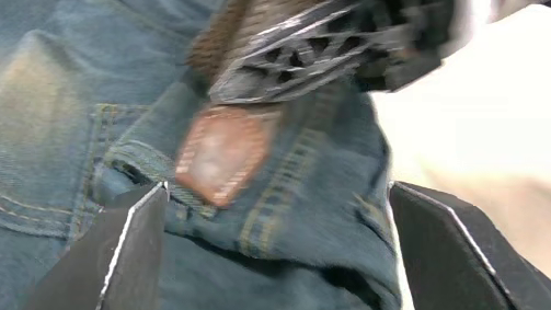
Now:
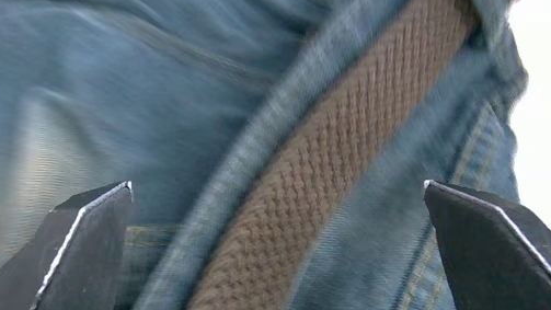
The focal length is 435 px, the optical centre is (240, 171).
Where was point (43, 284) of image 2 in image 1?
on the gripper
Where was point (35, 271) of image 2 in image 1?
on the gripper
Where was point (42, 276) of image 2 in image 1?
on the gripper
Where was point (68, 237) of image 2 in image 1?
on the gripper
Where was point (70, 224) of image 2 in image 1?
on the gripper
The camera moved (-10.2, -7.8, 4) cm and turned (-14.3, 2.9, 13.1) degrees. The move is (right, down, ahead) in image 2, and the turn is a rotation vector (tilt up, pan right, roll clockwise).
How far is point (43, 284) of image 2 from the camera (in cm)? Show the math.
Match in image 1: it moves with the camera, so can't triangulate
Estimated depth ≈ 6.1 cm
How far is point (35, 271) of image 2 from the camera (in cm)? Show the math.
Match in image 1: it moves with the camera, so can't triangulate
Estimated depth ≈ 6.3 cm
